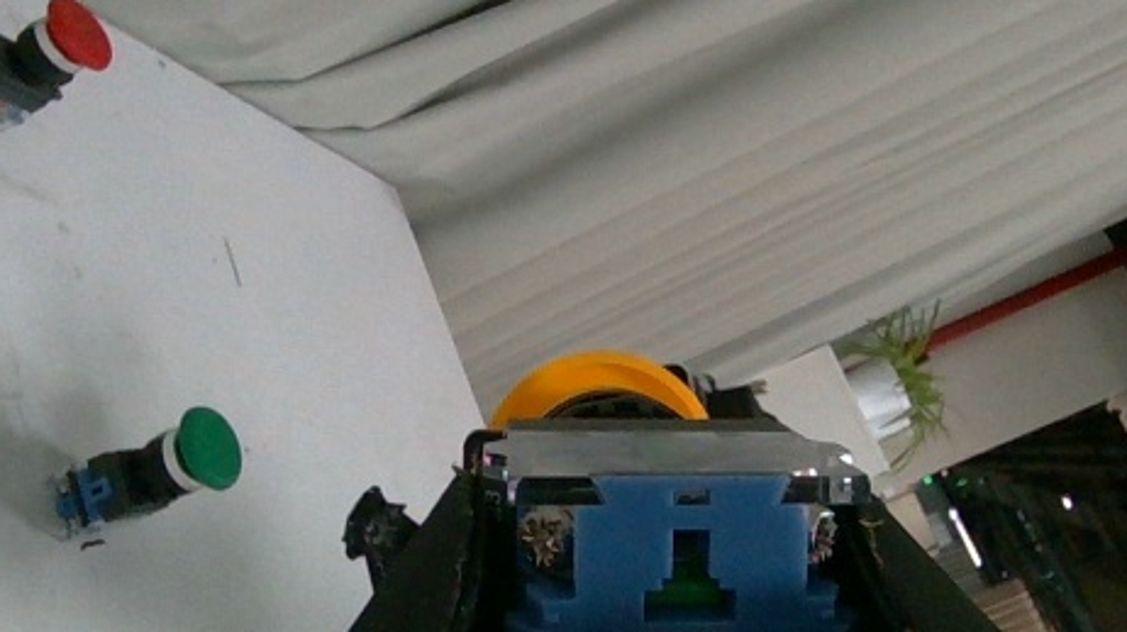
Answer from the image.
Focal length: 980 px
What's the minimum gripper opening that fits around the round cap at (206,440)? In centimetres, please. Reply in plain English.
I'd estimate 2.9 centimeters.
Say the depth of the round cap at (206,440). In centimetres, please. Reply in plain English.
I'd say 41.7 centimeters.
